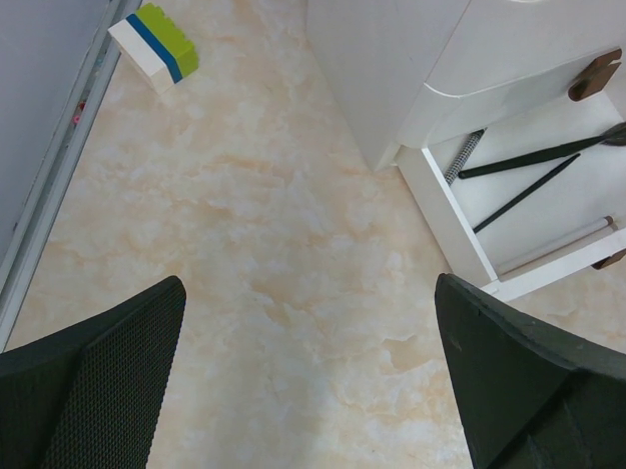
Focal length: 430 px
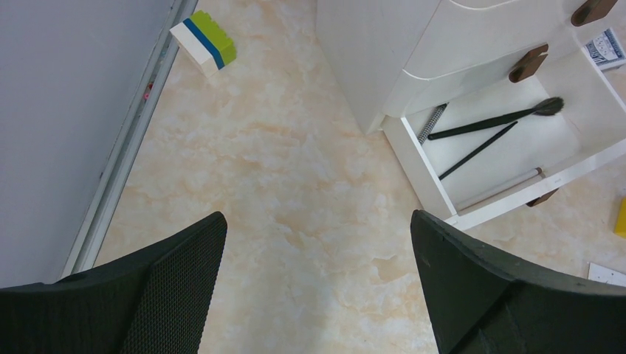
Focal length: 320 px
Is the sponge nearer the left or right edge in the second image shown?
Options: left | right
left
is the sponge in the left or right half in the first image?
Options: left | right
left
